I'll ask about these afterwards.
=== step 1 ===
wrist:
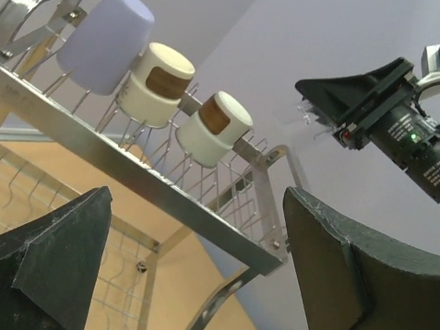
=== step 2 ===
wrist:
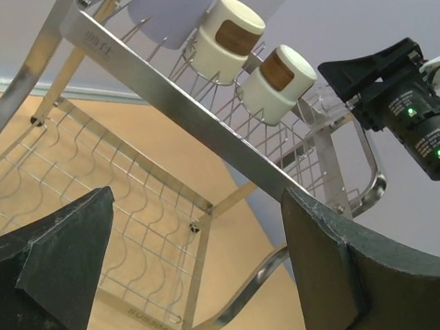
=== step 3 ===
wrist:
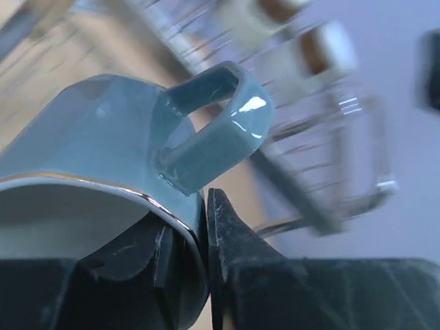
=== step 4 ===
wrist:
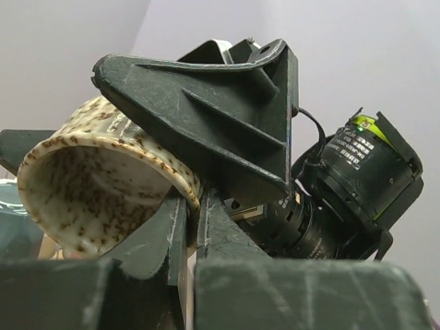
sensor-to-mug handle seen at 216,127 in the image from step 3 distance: 4.1 inches
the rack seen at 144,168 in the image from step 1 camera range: 13.2 inches
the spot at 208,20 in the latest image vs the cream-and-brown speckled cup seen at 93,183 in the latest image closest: the cream-and-brown speckled cup seen at 93,183 in the latest image
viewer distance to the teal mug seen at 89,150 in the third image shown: 4.1 inches
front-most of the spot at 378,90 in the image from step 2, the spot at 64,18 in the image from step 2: the spot at 64,18 in the image from step 2
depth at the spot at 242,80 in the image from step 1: 36.3 inches
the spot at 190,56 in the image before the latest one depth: 12.8 inches
